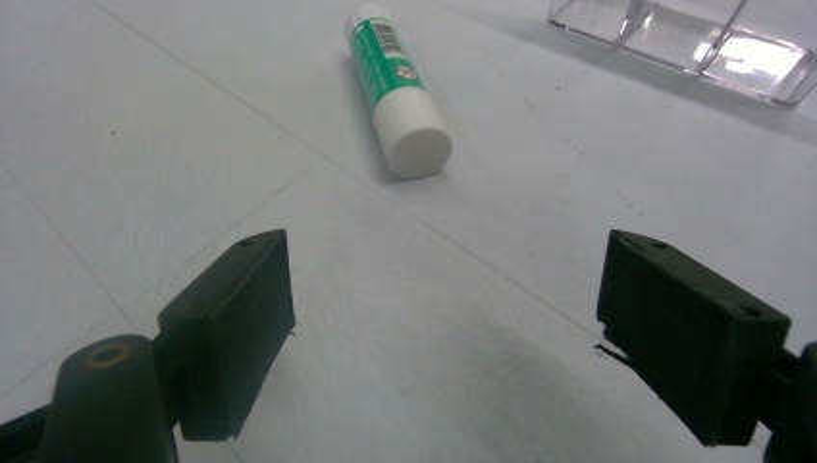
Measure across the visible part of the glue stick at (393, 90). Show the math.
Physical size ≈ 2.2 cm
Endpoints: (371, 102), (419, 78)
Size in pixels = √((419 - 371)² + (102 - 78)²) = 54 px
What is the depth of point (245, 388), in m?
0.073
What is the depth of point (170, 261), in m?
0.151
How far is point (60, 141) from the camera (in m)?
0.188
